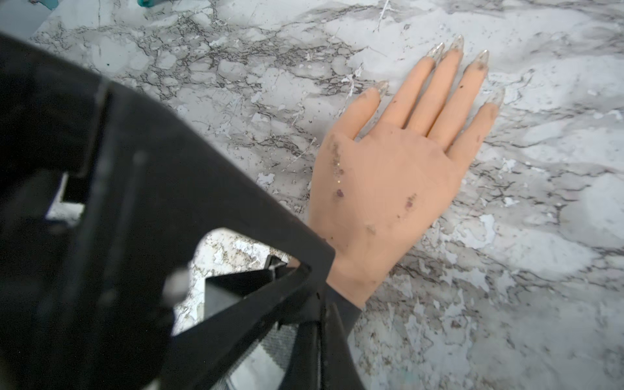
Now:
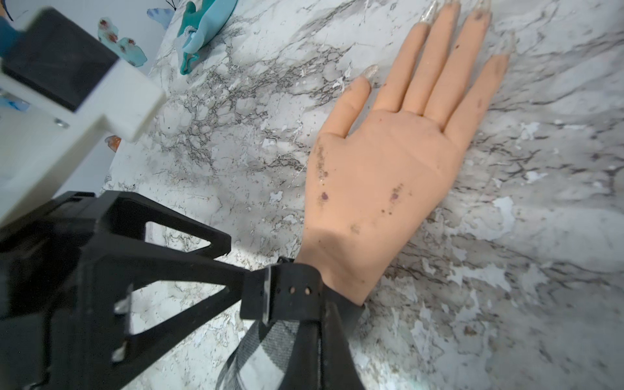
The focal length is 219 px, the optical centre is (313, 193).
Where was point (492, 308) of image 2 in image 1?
[474, 305]
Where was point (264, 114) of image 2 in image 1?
[257, 86]
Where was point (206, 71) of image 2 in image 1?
[177, 13]
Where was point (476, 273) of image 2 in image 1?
[463, 275]
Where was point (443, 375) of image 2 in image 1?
[432, 364]
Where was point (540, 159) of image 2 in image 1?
[515, 189]
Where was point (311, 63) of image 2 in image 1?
[319, 50]
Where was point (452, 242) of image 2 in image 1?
[446, 247]
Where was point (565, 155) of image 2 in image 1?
[531, 190]
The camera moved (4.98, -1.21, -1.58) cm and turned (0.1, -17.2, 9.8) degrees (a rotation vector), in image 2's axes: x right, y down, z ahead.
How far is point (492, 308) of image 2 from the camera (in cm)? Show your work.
Match in image 1: (474, 305)
Lens distortion: small, but non-square pixels can throw off triangulation
Estimated depth ≈ 11.2 cm
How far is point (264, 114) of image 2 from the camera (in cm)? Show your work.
Match in image 1: (257, 86)
Lens distortion: small, but non-square pixels can throw off triangulation
Estimated depth ≈ 24.6 cm
